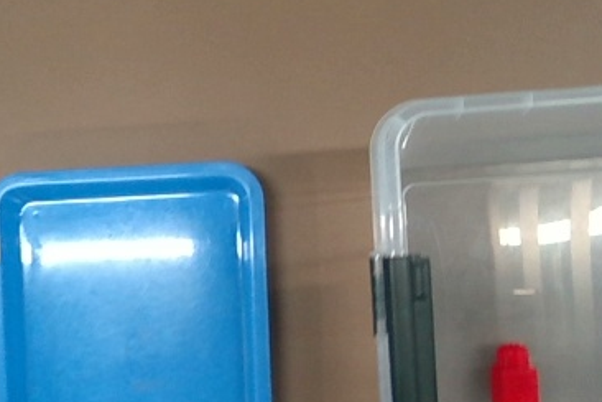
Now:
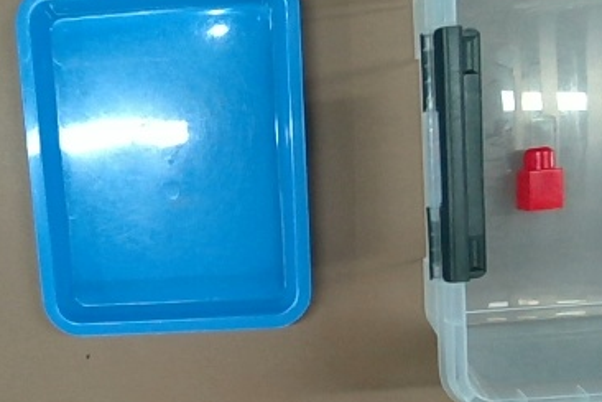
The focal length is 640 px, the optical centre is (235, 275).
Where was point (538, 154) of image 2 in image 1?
[512, 352]
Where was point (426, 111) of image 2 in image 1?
[377, 335]
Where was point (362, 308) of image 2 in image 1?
out of view
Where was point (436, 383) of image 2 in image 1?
out of view
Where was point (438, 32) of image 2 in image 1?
[386, 261]
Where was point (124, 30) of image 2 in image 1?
[92, 214]
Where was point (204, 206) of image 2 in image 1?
[167, 390]
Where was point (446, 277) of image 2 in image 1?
out of view
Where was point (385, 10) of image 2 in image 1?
[352, 201]
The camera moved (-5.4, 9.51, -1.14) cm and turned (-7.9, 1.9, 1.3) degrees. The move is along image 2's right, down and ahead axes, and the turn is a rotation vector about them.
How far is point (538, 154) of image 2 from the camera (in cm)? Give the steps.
Match in image 1: (512, 352)
Lens distortion: small
With the camera's turn undone = (512, 352) rotated by (7.9, -1.9, -1.3) degrees = (486, 257)
Disparity in y = 257 − 154 = 103 px
Pixels from centre = 257 − 275 = -18 px
Depth = (focal length × move down − pixels from centre × move ahead) / disparity = (640 × 9.51 − (-18) × (-1.14)) / 103 = (6086.4 − 20.52) / 103 = 6065.88 / 103 = 58.9 cm
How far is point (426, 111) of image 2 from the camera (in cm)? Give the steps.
Match in image 1: (377, 335)
Lens distortion: small
With the camera's turn undone = (377, 335) rotated by (7.9, -1.9, -1.3) degrees = (355, 243)
Disparity in y = 243 − 111 = 132 px
Pixels from centre = 243 − 275 = -32 px
Depth = (focal length × move down − pixels from centre × move ahead) / disparity = (640 × 9.51 − (-32) × (-1.14)) / 132 = (6086.4 − 36.48) / 132 = 6049.92 / 132 = 45.8 cm
